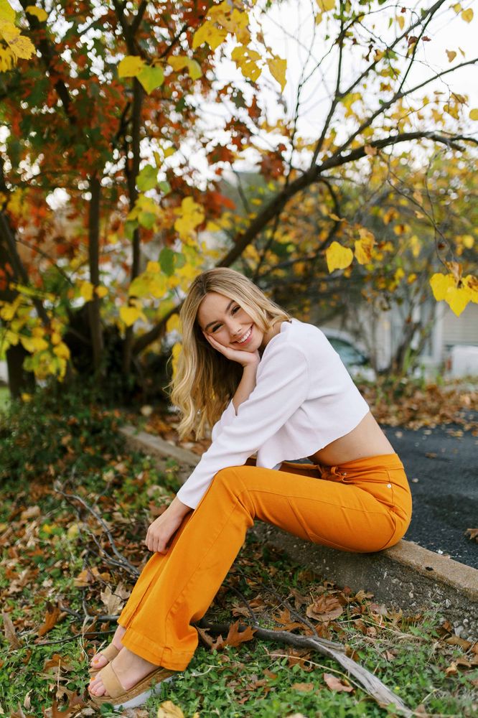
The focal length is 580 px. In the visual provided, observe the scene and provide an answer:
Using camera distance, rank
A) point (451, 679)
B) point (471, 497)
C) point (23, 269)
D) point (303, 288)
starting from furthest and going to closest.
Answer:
point (303, 288)
point (23, 269)
point (471, 497)
point (451, 679)

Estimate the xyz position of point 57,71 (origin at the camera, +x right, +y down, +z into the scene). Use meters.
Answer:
(-1.21, -1.91, 3.85)

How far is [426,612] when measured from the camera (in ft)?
7.61

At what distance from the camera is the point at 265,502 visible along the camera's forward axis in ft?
7.47

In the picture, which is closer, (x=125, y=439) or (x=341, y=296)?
(x=125, y=439)

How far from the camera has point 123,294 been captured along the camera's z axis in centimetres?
688

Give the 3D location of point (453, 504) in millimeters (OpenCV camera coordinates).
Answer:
(1231, 835, 3322)

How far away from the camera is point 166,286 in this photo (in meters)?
4.00

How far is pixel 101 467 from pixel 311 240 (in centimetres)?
428

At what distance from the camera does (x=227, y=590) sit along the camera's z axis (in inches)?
110

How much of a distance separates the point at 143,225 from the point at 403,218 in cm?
467

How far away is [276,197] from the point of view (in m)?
4.57

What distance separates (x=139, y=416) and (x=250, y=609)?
321 cm

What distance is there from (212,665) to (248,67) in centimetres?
278

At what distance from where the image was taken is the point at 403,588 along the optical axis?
2459mm

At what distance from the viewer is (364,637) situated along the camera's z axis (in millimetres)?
2252

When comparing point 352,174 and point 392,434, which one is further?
point 352,174

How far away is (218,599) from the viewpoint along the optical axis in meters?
2.74

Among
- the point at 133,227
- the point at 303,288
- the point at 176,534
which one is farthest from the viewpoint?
the point at 303,288

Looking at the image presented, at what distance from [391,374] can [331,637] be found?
18.9ft

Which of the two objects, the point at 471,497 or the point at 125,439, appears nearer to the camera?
the point at 471,497

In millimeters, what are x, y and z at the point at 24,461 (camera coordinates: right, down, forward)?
(-1776, 845, 4777)

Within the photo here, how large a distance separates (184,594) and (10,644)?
43.2 inches
